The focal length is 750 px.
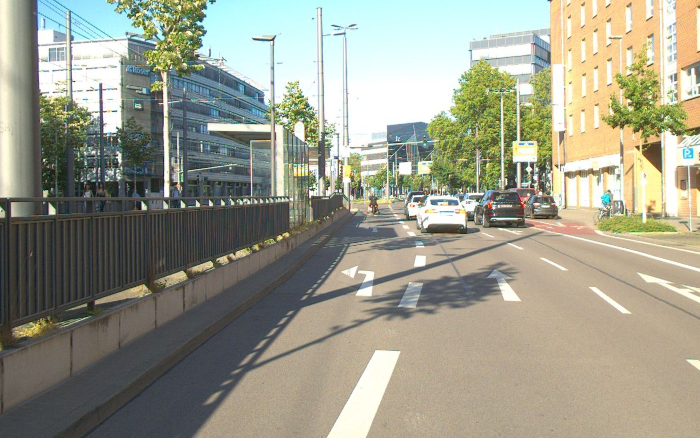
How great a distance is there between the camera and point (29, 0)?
19.2 ft

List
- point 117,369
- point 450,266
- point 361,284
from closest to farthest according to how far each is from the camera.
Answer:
1. point 117,369
2. point 361,284
3. point 450,266

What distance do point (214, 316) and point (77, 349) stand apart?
114 inches

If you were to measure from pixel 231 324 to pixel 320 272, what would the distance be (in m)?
5.99

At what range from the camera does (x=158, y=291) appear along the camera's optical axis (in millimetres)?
8009

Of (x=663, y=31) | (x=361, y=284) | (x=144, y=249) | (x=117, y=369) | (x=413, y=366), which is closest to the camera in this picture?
(x=117, y=369)

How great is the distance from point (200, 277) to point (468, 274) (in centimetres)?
658

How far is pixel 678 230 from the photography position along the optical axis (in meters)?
29.8

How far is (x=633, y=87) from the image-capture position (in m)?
31.5

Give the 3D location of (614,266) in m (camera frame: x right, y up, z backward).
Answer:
(5.88, -1.01, -16.55)

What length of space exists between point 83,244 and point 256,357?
1868 millimetres

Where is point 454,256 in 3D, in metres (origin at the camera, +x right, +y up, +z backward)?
(2.63, -0.91, -18.97)

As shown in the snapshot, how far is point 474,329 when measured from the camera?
28.9ft

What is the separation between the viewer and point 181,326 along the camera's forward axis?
812 centimetres

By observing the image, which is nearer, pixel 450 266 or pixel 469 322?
pixel 469 322

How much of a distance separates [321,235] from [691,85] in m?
25.9

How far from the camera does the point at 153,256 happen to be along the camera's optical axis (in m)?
8.05

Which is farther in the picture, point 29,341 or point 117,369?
point 117,369

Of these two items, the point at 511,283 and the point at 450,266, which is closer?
the point at 511,283

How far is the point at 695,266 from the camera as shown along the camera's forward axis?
16819 mm

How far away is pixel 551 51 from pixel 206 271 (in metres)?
67.9

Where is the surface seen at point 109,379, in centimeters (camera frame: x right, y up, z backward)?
(-187, -118, -598)

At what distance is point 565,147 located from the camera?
6711 cm
